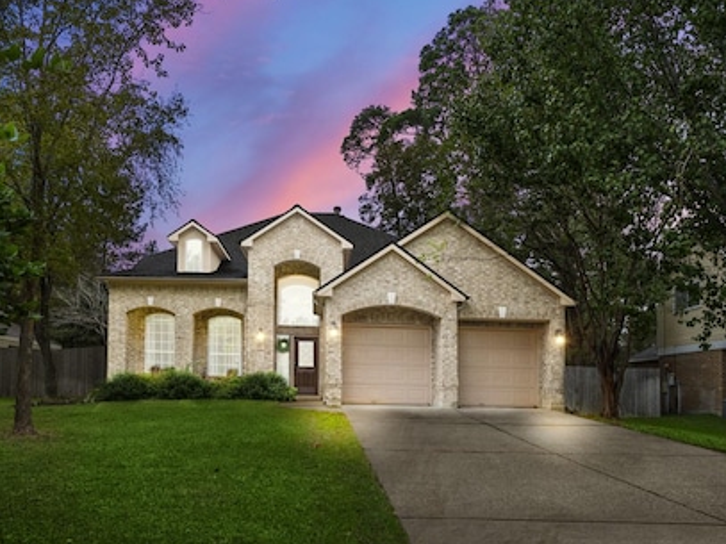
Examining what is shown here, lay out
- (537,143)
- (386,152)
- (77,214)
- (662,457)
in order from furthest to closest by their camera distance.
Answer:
(386,152), (537,143), (77,214), (662,457)

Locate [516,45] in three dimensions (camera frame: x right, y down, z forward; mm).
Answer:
(3442, -5100, 13883)

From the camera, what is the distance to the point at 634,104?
11070 millimetres

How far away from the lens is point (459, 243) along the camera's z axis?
19048 millimetres

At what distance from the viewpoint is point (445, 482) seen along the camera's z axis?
7.05 m

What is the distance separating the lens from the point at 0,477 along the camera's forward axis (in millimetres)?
6458

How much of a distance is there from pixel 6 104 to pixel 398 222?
23.4 meters

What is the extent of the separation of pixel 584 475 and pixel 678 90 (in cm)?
744

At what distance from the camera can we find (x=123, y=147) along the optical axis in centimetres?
1180

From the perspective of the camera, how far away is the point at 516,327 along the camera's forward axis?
752 inches

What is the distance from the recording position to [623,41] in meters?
12.5

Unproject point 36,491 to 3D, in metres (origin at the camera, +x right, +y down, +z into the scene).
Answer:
(-3.47, 2.33, 5.81)

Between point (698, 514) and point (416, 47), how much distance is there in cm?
2503

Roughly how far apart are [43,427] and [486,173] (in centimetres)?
1260

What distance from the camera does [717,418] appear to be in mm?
20064

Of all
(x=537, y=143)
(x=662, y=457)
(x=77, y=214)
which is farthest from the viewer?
(x=537, y=143)

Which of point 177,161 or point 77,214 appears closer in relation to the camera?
point 77,214

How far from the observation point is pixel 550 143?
41.5 ft

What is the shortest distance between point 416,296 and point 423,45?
48.9ft

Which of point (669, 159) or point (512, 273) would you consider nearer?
point (669, 159)

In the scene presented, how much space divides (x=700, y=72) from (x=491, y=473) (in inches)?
319

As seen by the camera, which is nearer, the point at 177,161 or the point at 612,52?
the point at 612,52

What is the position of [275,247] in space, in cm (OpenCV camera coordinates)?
(-312, -84, 2047)
